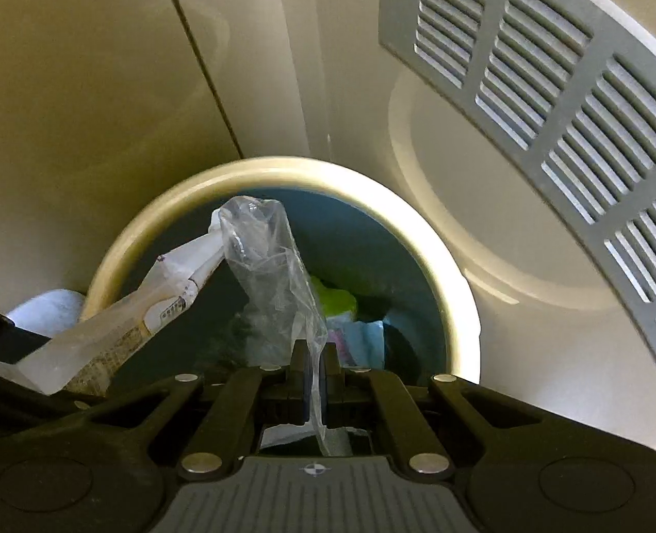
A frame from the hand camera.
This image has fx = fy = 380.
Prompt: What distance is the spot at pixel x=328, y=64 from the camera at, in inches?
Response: 9.1 inches

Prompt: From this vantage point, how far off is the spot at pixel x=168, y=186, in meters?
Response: 0.313 meters

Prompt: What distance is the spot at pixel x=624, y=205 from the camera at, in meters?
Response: 0.098 meters

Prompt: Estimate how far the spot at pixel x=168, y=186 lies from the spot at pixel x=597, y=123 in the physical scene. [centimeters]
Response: 31.7 centimeters

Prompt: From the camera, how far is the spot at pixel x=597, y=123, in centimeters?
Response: 9.2 centimeters

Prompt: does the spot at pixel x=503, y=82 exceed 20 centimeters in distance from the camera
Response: no

